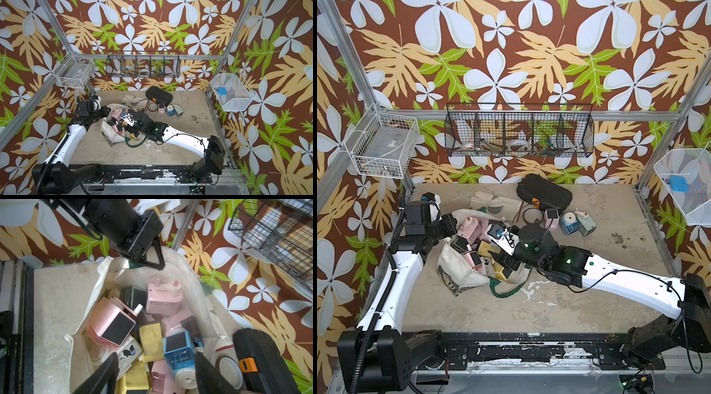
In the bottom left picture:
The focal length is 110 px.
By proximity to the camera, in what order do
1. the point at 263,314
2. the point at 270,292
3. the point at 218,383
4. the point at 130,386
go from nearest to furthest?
the point at 218,383
the point at 130,386
the point at 270,292
the point at 263,314

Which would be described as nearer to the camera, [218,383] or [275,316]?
[218,383]

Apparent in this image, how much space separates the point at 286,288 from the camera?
1.239ft

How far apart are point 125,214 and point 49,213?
384 mm

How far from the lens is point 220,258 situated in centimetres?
53.5

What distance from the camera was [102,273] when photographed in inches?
6.97

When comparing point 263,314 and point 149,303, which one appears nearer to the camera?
point 149,303

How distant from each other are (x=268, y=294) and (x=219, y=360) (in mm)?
307

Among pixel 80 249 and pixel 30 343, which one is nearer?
pixel 30 343

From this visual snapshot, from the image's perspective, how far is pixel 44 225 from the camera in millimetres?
359

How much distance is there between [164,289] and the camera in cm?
24.8

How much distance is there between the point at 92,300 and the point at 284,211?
58.1 centimetres

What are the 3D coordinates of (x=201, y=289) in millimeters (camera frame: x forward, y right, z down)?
(185, 76, -10)

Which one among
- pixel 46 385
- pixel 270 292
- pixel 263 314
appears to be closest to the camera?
pixel 46 385

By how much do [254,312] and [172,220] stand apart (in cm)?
57.0

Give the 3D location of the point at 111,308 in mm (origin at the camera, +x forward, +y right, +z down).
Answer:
(188, -77, 20)

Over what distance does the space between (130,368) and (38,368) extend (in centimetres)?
22.3

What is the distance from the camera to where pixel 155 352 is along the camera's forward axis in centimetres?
25.3

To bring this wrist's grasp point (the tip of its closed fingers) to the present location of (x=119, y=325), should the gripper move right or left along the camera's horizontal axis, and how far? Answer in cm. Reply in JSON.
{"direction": "left", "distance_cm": 6.2}

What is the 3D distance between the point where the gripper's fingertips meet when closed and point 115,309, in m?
0.116

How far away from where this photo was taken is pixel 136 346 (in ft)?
0.745

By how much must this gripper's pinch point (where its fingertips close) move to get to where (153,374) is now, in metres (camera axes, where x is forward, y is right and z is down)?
(0.152, -0.005, 0.116)

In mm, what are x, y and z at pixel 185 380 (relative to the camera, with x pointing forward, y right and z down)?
(209, 56, 151)

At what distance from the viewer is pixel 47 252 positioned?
0.420 m

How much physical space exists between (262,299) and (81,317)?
669mm

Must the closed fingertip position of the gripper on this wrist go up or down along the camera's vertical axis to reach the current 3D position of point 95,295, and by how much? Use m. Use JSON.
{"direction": "up", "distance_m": 0.052}

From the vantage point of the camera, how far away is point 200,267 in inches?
24.88
